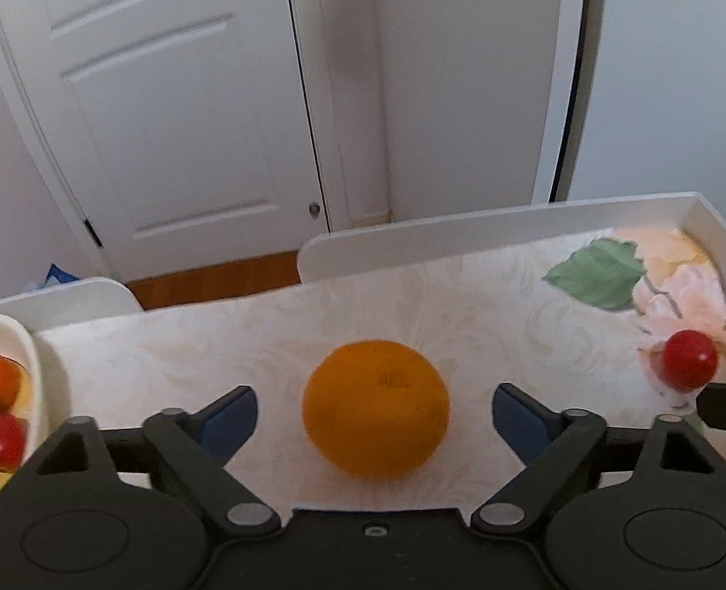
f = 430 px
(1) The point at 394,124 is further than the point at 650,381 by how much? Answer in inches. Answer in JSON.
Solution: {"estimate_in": 29.8}
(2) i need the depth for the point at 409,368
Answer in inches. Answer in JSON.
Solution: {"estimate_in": 6.4}
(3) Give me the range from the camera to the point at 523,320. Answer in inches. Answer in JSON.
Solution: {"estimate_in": 8.7}
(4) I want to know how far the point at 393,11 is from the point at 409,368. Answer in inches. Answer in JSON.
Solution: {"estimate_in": 29.6}
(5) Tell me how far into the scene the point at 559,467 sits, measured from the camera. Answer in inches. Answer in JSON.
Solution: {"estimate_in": 2.9}
